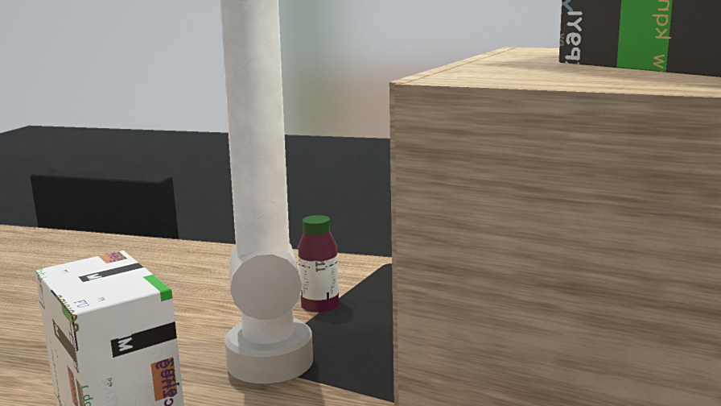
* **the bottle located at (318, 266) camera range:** 81.4 cm.
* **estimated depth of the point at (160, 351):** 50.7 cm.
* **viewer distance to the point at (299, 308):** 84.4 cm.
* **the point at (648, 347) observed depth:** 42.8 cm.
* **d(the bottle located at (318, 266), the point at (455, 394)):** 34.0 cm.
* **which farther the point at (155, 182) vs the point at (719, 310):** The point at (155, 182).
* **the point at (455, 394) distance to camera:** 49.8 cm.
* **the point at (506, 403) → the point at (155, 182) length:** 168.9 cm.
